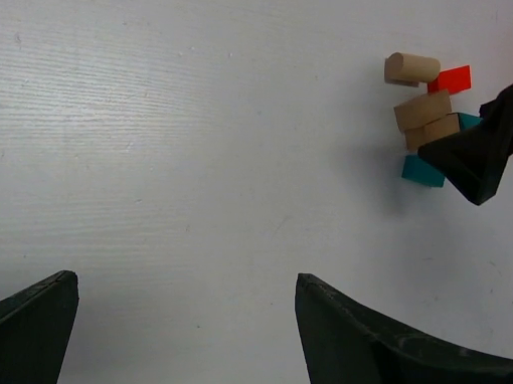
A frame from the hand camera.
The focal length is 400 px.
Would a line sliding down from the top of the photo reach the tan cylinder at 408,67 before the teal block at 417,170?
Yes

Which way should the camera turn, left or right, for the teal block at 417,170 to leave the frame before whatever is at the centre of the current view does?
Left

